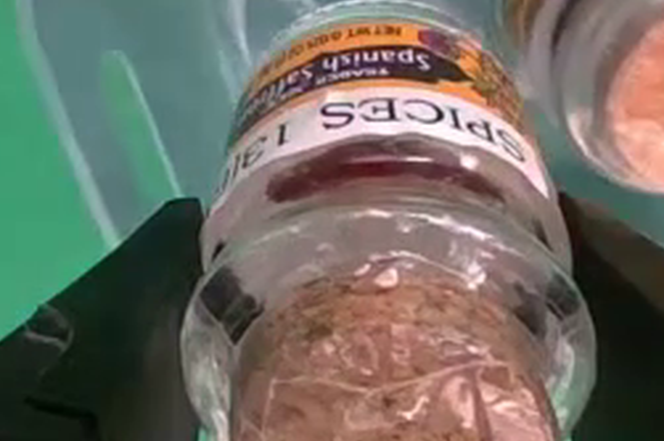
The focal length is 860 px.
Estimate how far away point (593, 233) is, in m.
0.09
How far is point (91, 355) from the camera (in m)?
0.07
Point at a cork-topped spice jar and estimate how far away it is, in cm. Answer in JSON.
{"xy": [392, 331], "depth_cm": 7.3}
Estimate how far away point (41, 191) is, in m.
0.21
